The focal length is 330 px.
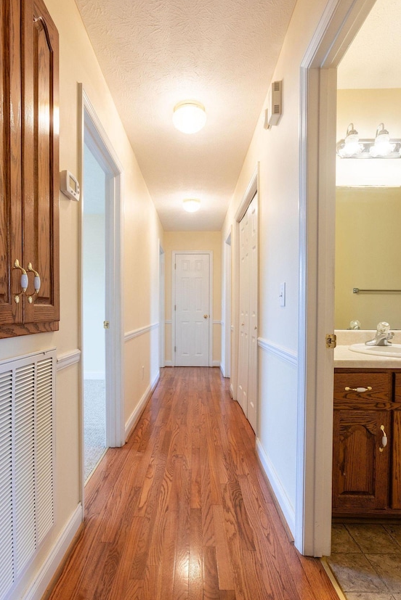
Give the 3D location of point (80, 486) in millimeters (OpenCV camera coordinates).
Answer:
(-578, 904, 1569)

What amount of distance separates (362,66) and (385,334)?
4.99 feet

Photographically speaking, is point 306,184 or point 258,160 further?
point 258,160

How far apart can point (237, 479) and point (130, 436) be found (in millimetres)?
1012

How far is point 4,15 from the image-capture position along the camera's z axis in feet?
2.96

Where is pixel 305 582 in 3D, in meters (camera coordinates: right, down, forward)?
(0.39, 1.05, 1.21)

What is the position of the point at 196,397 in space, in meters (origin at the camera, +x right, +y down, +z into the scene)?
(-0.05, 1.14, 3.87)

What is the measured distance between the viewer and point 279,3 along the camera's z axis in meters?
1.57

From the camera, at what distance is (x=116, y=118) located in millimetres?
2406

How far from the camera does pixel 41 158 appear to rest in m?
1.13

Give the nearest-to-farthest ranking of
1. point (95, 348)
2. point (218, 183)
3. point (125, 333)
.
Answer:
point (125, 333) → point (218, 183) → point (95, 348)

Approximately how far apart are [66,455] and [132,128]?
7.76ft

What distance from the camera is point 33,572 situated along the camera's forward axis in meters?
1.07

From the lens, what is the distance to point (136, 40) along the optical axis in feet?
5.80

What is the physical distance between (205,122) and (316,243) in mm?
1591

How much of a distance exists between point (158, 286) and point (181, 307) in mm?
1140

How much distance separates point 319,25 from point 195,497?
2166 mm

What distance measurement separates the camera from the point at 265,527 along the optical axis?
1537 mm

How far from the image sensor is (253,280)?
2.81 metres

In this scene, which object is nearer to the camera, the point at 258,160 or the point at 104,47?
the point at 104,47

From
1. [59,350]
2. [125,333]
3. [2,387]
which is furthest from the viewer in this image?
[125,333]

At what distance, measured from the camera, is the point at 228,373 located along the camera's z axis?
491cm
